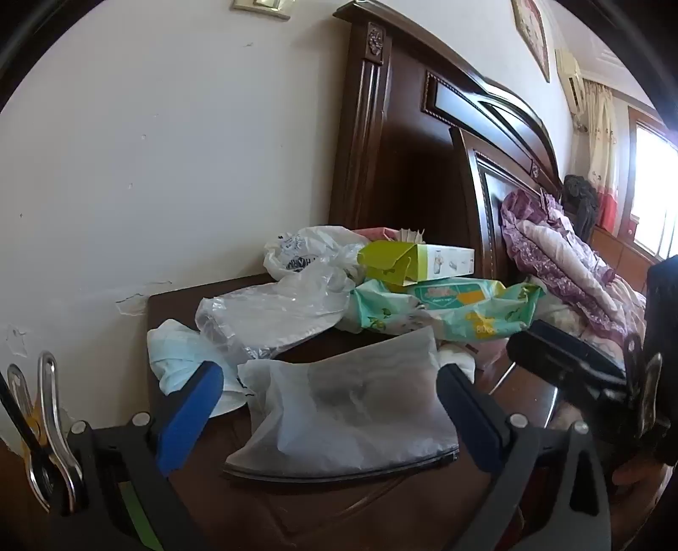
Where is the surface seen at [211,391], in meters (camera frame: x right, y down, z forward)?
(-0.048, 0.042, 0.090)

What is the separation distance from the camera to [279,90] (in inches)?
12.17

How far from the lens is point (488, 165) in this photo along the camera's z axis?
414mm

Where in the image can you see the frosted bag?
(348, 411)

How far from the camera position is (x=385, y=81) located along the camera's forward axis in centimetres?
31.6

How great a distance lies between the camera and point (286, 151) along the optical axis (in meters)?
0.375

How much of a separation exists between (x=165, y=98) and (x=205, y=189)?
0.168 m

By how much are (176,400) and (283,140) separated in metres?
0.400

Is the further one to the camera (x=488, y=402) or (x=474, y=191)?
(x=474, y=191)

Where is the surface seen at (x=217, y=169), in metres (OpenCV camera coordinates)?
(-0.178, -0.182, 0.346)

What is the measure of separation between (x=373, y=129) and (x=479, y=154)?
22.1cm

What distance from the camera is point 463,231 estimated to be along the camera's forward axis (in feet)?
1.383

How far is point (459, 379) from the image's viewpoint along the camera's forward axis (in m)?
0.086

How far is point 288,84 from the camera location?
12.08 inches

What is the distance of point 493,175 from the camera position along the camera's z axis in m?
0.423

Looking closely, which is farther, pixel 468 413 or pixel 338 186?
pixel 338 186

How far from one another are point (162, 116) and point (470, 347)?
19.33 inches

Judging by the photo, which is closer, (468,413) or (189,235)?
(468,413)
